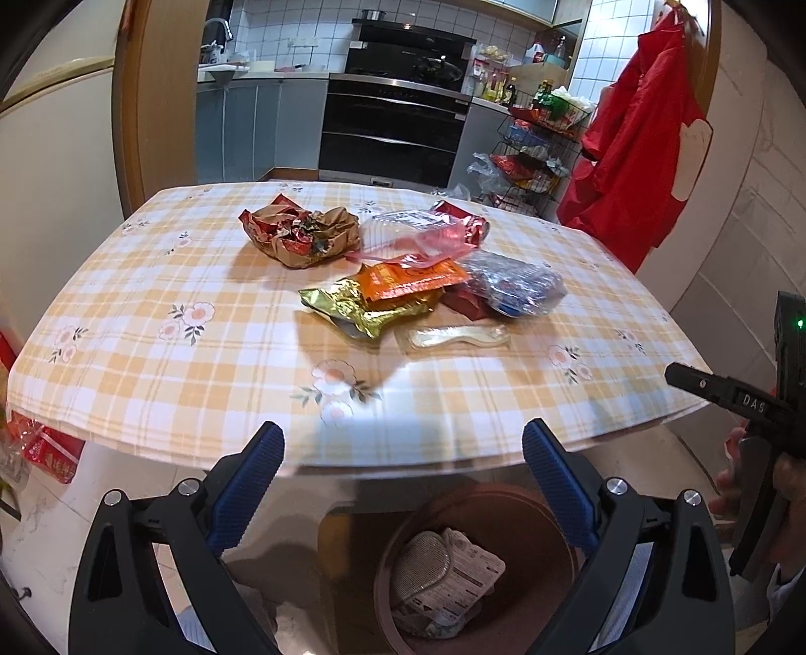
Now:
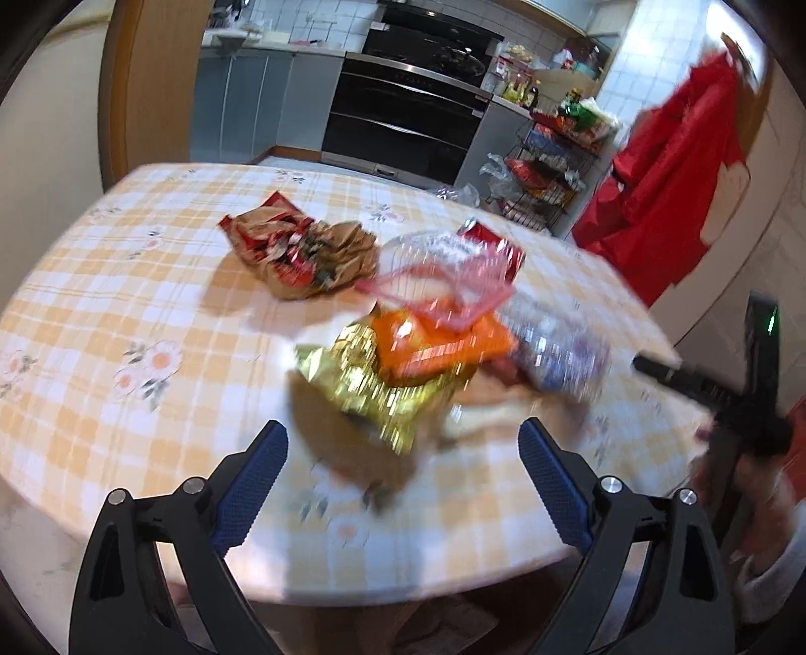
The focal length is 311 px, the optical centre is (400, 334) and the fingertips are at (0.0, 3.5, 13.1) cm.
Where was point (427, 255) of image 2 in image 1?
[397, 225]
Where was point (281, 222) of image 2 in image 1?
[285, 214]
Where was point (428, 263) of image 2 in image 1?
[402, 237]
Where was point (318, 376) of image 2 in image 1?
[315, 304]
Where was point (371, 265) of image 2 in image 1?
[356, 238]
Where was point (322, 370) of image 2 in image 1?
[318, 300]
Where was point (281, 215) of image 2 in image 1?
[285, 209]
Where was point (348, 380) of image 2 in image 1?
[338, 307]
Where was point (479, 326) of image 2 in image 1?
[440, 267]
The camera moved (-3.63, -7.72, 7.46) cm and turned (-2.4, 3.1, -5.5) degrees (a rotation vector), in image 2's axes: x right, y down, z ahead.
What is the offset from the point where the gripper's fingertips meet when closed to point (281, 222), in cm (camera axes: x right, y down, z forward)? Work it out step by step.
Same point in image 1: (285, 214)
Lens distortion: too large to triangulate
Depth: about 27.4 cm
Right of the camera: about -11.7 cm
Down from the camera: about -11.0 cm
From the fingertips = (right, down, depth) - fingertips = (-11.7, -11.0, 27.4) - (0.0, 3.5, 13.1) = (-11.7, -14.5, 14.3) cm
Between the fingers? no
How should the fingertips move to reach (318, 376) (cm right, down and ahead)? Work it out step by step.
Same point in image 1: (315, 304)
Lens distortion: small
With the camera's turn undone = (315, 304) rotated by (2.4, -3.1, 5.5) degrees = (300, 281)
Shift in y = 281 - 376 = -95 px
Pixels from centre = 281 - 334 = -53 px
Depth = (focal length * move down - pixels from centre * move ahead) / shift = (311 * (-7.72) - (-53) * 7.46) / (-95) = (-2400.92 - (-395.38)) / (-95) = -2005.54 / (-95) = 21.1 cm
Right of the camera: about -5.8 cm
Down from the camera: about 2.9 cm
From the fingertips = (right, down, depth) - fingertips = (-5.8, 2.9, 21.1) - (0.0, 3.5, 13.1) = (-5.8, -0.6, 8.0) cm
Between the fingers? no
